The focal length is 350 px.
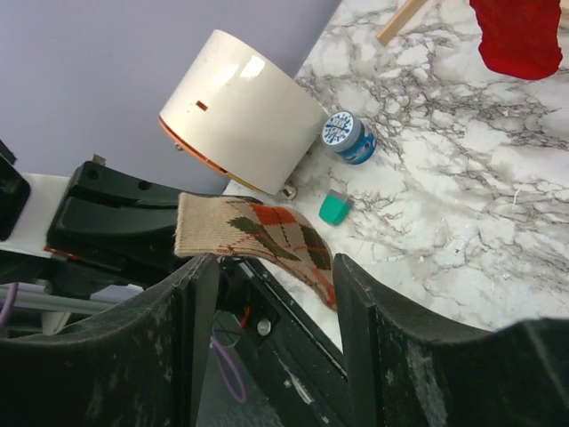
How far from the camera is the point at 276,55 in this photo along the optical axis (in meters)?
0.795

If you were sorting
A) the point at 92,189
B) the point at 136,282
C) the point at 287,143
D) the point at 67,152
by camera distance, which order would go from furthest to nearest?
1. the point at 67,152
2. the point at 287,143
3. the point at 136,282
4. the point at 92,189

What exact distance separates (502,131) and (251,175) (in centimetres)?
35.6

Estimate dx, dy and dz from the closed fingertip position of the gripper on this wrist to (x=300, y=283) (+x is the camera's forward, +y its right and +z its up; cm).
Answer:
(44.6, 2.8, -9.5)

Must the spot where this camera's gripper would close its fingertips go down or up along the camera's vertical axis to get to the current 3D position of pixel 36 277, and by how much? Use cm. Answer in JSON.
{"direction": "down", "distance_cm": 3.0}

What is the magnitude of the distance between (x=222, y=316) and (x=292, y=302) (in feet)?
0.577

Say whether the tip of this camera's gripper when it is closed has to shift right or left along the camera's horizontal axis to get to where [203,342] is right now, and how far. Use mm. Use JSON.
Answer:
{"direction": "left", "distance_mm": 23}

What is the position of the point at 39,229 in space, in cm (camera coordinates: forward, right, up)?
(22.7, -16.3, -0.9)

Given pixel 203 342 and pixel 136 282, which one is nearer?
pixel 203 342

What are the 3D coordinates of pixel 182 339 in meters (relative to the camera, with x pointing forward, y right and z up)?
(0.097, -0.029, -0.035)

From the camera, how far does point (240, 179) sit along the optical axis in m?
0.540

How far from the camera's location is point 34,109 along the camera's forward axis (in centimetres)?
59.0

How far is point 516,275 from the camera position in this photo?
15.52 inches

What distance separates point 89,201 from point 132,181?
0.100ft

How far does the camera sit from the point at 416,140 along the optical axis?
1.753ft

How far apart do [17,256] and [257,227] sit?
0.179m

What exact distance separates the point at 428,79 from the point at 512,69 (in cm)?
22.7

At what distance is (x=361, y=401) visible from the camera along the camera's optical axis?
0.091 meters

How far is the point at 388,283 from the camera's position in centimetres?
49.2

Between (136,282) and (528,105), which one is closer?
(136,282)

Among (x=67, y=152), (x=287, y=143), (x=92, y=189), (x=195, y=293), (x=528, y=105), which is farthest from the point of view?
(x=67, y=152)

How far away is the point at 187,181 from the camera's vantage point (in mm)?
811

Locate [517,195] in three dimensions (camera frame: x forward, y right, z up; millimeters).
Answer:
(419, 280, 25)

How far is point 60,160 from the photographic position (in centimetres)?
64.6

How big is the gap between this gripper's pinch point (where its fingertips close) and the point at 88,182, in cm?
15.2

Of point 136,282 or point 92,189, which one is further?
point 136,282

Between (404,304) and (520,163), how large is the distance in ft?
1.432
